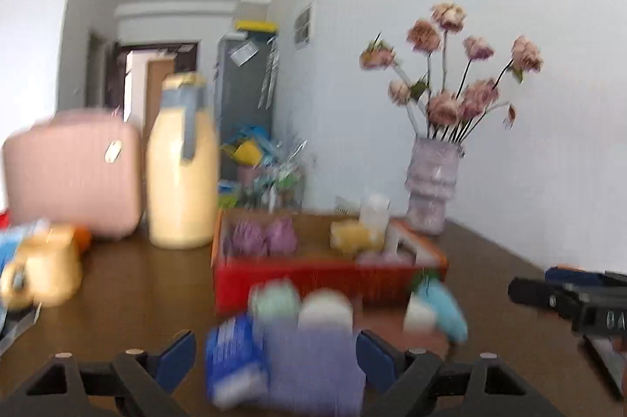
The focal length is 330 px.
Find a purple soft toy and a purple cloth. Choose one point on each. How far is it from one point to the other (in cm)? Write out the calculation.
Purple soft toy: at (282, 241), depth ≈ 55.2 cm
Purple cloth: at (316, 377), depth ≈ 27.1 cm
Difference across the image ≈ 13.2 cm
Depth difference = 55.2 - 27.1 = 28.1 cm
Straight-line distance = √(difference across the image² + depth difference²) = √(13.2² + 28.1²) = 31.0 cm
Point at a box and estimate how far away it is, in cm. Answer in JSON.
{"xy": [316, 267], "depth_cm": 39.3}
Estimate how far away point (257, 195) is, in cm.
258.3
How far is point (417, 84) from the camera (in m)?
0.576
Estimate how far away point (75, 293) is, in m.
0.413
